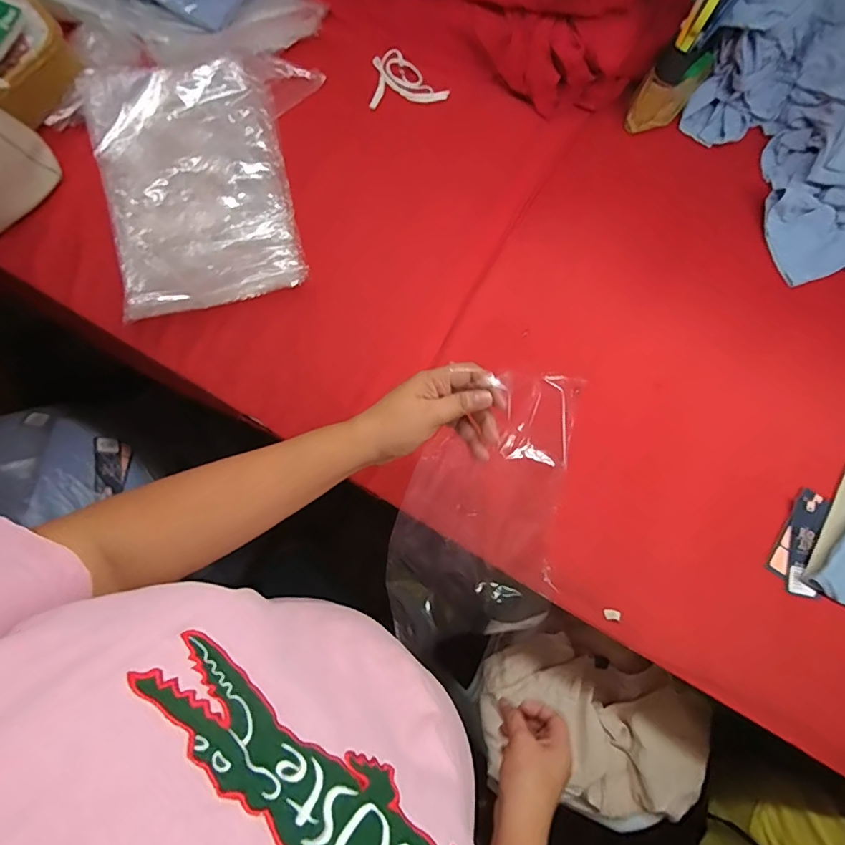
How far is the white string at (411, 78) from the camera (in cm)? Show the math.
Edge pixels: (372, 95), (450, 94)
True span: about 12.0 cm
Span in the image = sqrt((450 - 372)^2 + (95 - 94)^2) = 78 px
Focal length: about 460 px
Distance = focal length * true span / span in the image = 460 * 12.0 / 78 = 70.8 cm
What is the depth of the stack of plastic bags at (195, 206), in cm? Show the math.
Edge pixels: (170, 66), (218, 306)
True span: about 34.1 cm
Span in the image = sqrt((218 - 170)^2 + (306 - 66)^2) = 245 px
Distance = focal length * true span / span in the image = 460 * 34.1 / 245 = 64.0 cm
